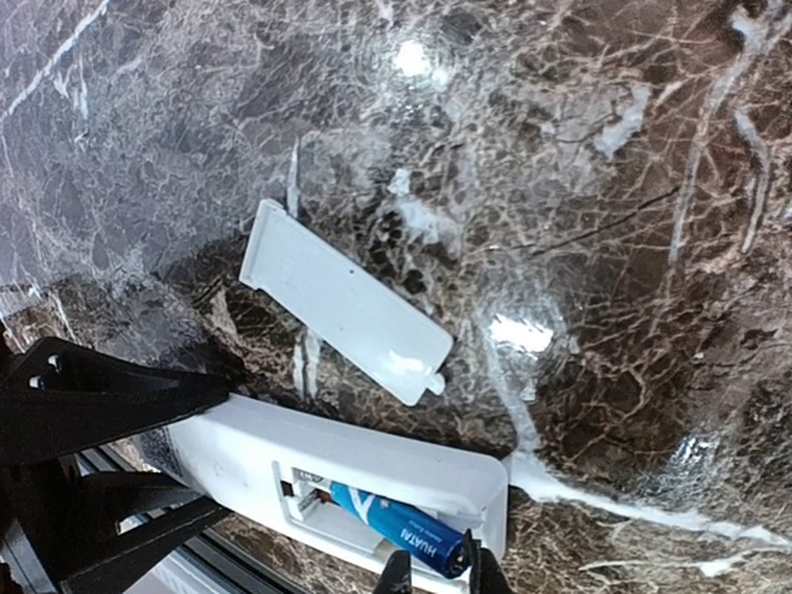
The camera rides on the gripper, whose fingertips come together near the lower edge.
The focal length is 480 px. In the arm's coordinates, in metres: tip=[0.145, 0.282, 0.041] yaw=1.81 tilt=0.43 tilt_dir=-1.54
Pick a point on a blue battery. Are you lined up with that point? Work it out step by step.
Blue battery: pixel (439, 545)
Spot straight below the gripper: (464, 530)
Error right in the picture ≈ -0.003 m
Error up in the picture ≈ 0.001 m
Picture right, in the arm's axes = (cos(yaw), sin(yaw)) = (cos(1.81), sin(1.81)) = (-0.237, 0.972)
Picture up, in the arm's axes = (-sin(yaw), cos(yaw)) = (-0.972, -0.237)
Move = error right × picture right + error up × picture up = -0.003 × (-0.237, 0.972) + 0.001 × (-0.972, -0.237) = (0.000, -0.003) m
Target = tip + move = (0.145, 0.282) + (0.000, -0.003) = (0.145, 0.279) m
Distance to move = √(0.000² + (-0.003)²) = 0.003 m
Lined up (within 0.02 m)? 0.003 < 0.02, so yes
